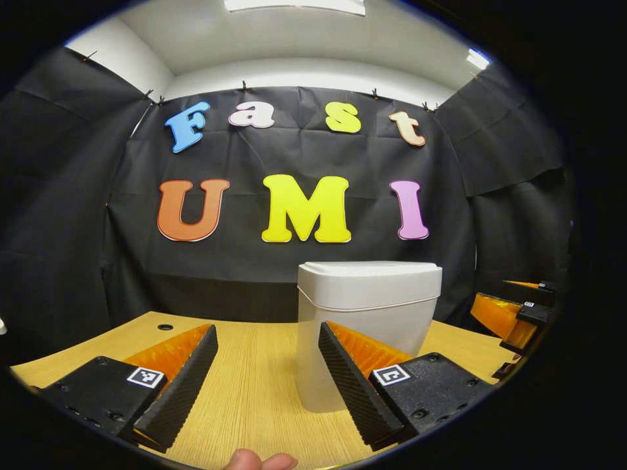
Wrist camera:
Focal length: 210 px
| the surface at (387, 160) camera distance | 87.0cm |
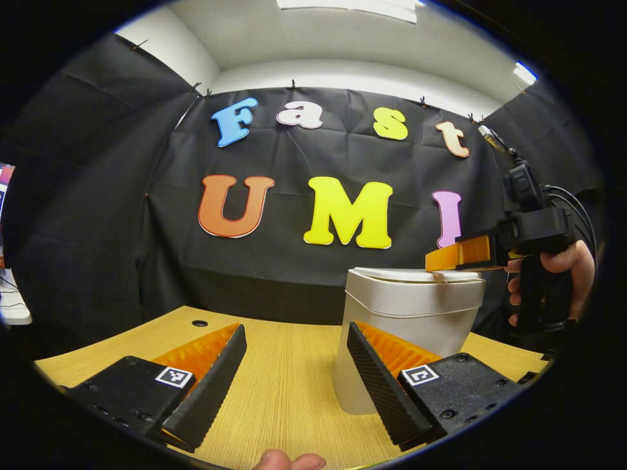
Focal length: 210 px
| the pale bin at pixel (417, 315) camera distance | 19.6cm |
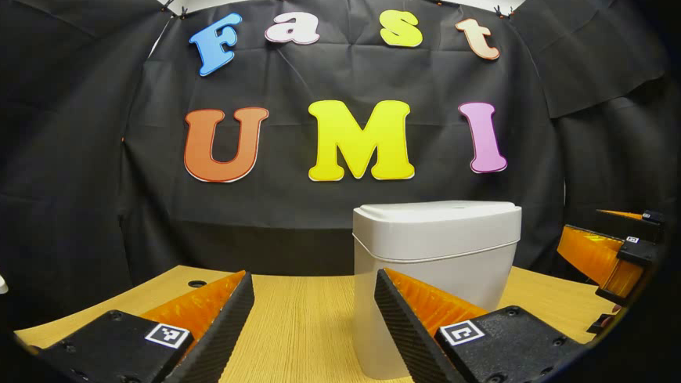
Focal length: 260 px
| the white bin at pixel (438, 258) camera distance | 21.4cm |
